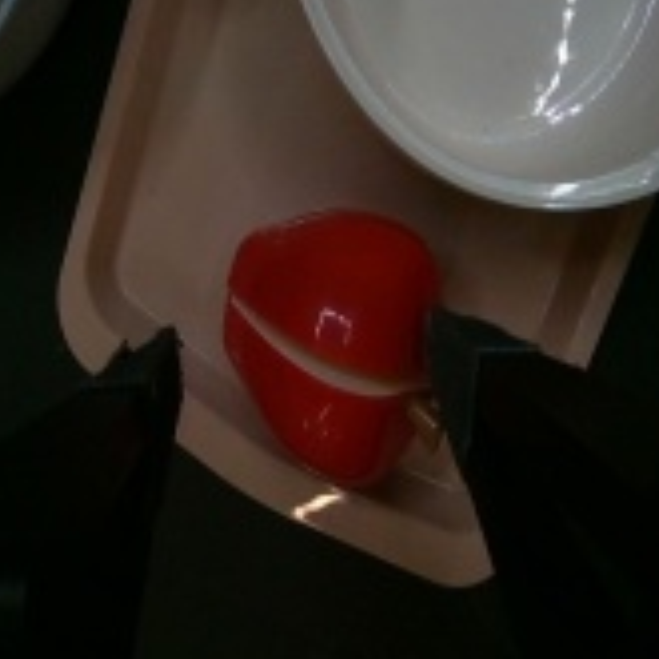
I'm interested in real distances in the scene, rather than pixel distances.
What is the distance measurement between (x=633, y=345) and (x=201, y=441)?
133 mm

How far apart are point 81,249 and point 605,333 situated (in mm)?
159

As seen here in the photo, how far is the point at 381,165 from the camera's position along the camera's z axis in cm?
18.9

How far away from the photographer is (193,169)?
0.19m

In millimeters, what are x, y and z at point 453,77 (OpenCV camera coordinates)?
(35, -54, 181)

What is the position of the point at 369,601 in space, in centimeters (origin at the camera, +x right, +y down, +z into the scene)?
(1.2, 6.6, 20.9)

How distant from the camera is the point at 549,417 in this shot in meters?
0.10

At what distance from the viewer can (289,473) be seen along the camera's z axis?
0.20 meters

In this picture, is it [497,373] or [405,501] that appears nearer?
[497,373]

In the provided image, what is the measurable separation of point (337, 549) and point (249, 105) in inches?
4.32

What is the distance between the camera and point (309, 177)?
0.19 m

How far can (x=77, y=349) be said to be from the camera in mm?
194

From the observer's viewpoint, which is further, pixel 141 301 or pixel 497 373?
pixel 141 301

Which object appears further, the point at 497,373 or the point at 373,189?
the point at 373,189

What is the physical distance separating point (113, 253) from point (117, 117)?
33mm

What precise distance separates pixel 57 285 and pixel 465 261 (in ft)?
0.43

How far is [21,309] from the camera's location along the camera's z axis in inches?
8.02

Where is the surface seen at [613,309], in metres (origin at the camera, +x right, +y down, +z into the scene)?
(0.083, -0.005, 0.192)

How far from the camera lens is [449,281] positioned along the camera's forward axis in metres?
0.19

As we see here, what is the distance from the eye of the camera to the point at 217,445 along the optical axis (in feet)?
0.66
